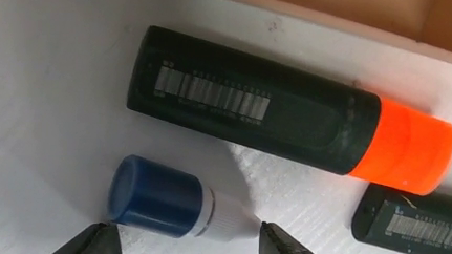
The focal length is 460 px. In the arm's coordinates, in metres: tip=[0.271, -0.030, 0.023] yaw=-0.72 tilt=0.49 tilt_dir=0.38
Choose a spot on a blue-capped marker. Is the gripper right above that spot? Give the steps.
Blue-capped marker: pixel (160, 200)
Going straight down, the gripper lands at: (186, 233)
Error right in the image ~ -0.009 m
Error up in the image ~ 0.018 m
Image right, in the arm's axes = (cos(yaw), sin(yaw)) = (cos(-0.72), sin(-0.72)) = (0.752, -0.659)
Image up, in the arm's axes = (-sin(yaw), cos(yaw)) = (0.659, 0.752)
Move = error right * image right + error up * image up = -0.009 * (0.752, -0.659) + 0.018 * (0.659, 0.752) = (0.005, 0.019) m
New position = tip + move = (0.271, -0.030) + (0.005, 0.019) = (0.276, -0.011) m
Length of the move = sqrt(0.005**2 + 0.019**2) = 0.01965 m
Lined up (within 0.02 m)? 0.01965 < 0.02, so yes
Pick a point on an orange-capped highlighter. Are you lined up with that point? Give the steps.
Orange-capped highlighter: pixel (208, 87)
Going straight down, the gripper lands at: (186, 233)
Error right in the image ~ 0.005 m
Error up in the image ~ 0.050 m
Image right, in the arm's axes = (cos(yaw), sin(yaw)) = (cos(-0.72), sin(-0.72)) = (0.752, -0.659)
Image up, in the arm's axes = (-sin(yaw), cos(yaw)) = (0.659, 0.752)
Move = error right * image right + error up * image up = 0.005 * (0.752, -0.659) + 0.050 * (0.659, 0.752) = (0.037, 0.034) m
New position = tip + move = (0.271, -0.030) + (0.037, 0.034) = (0.308, 0.004) m
Length of the move = sqrt(0.037**2 + 0.034**2) = 0.050 m
Lined up (within 0.02 m)? 0.050 >= 0.02, so no
